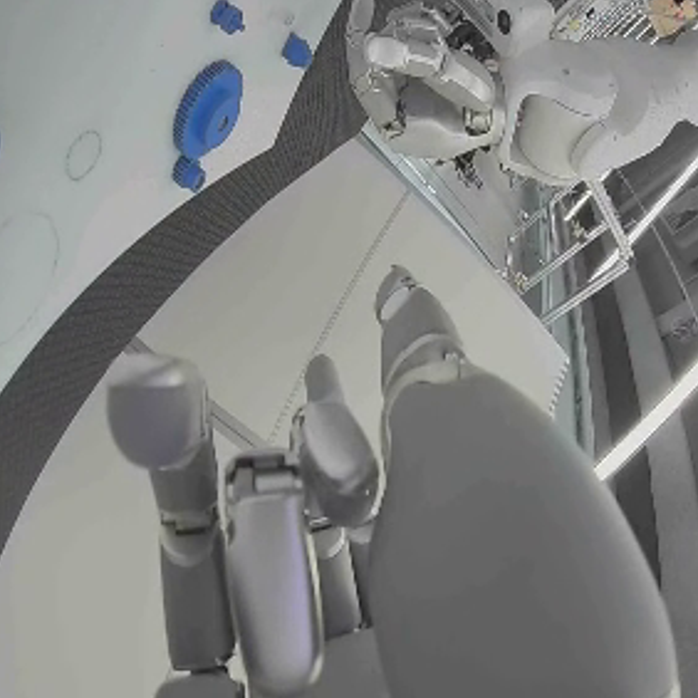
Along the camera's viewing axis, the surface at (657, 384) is 200.4 centimeters out.
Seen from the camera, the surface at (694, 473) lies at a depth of 146.7 centimeters.
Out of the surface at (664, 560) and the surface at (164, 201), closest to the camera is the surface at (164, 201).
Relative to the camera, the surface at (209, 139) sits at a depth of 23.0 centimeters.
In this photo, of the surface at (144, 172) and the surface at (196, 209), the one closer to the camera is the surface at (144, 172).
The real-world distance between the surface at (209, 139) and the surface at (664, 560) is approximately 291.2 centimeters.
